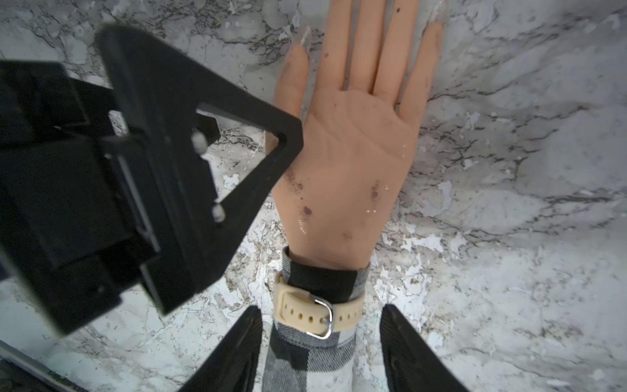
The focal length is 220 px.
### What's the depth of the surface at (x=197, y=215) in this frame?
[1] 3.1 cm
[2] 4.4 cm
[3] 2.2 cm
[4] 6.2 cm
[4] 6.2 cm

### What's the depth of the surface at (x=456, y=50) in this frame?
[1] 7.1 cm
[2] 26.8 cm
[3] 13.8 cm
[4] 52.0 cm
[3] 13.8 cm

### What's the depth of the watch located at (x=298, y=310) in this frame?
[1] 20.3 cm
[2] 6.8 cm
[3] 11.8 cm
[3] 11.8 cm

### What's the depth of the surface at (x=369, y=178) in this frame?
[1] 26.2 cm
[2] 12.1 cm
[2] 12.1 cm

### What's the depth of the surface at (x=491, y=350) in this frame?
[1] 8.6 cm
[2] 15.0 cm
[2] 15.0 cm

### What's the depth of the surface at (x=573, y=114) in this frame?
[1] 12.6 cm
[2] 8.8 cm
[1] 12.6 cm

